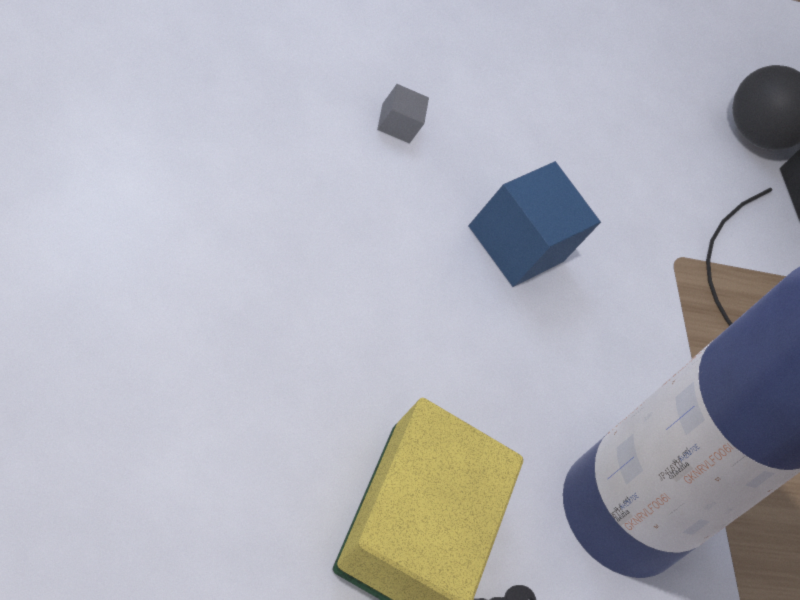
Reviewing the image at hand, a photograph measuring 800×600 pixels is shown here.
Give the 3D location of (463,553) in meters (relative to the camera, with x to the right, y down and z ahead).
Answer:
(0.036, 0.143, 1.035)

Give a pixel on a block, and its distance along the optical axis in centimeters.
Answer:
(534,223), 117.5 centimeters

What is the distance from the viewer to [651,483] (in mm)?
1061

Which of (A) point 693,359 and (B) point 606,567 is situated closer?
(A) point 693,359

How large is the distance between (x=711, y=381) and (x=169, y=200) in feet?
1.149

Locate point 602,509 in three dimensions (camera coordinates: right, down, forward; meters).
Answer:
(0.122, 0.126, 1.100)

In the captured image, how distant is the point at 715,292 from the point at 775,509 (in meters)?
0.165

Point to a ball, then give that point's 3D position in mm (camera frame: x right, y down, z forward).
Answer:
[769, 107], at (271, -141, 1344)

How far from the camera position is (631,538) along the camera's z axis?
109.6cm

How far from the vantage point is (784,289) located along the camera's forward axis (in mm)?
970

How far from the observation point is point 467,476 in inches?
41.90

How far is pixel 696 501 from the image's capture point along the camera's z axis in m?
1.050

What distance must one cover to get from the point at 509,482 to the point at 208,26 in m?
0.372

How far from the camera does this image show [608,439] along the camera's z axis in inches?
43.62

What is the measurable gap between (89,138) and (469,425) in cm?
29.2

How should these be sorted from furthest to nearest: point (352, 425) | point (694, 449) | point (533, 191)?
point (533, 191) → point (352, 425) → point (694, 449)

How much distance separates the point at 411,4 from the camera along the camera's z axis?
1.307 m

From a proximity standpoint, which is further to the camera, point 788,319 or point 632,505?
point 632,505

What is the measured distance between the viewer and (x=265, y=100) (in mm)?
1200
